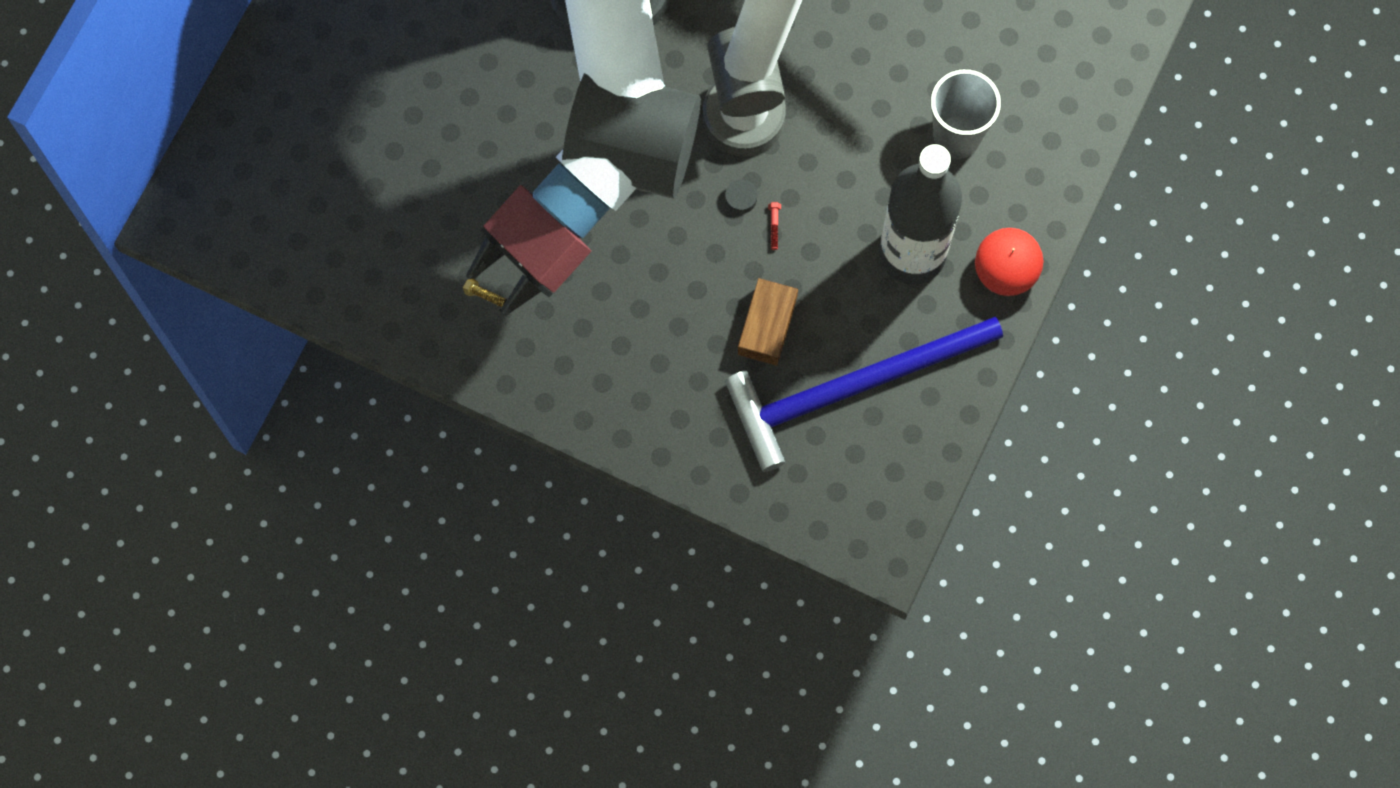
Operator: What's the distance to the spot at 979,267 from the camera position in meters? Tell me briefly.
Robot: Somewhere near 2.97m.
Operator: Could you estimate how far the bottle @ 920,219 is from the camera in meters? Tell me briefly.
Robot: Somewhere near 2.82m.
Operator: The spot at 776,315 closer than 5.8m to the lens? (Y/N)
Robot: Y.
Operator: depth of the cup @ 963,111
[meters] Tell me briefly.
Robot: Maybe 3.05m.
Operator: What is the distance between the camera and the spot at 595,361 in meters? Tell me briefly.
Robot: Approximately 2.99m.
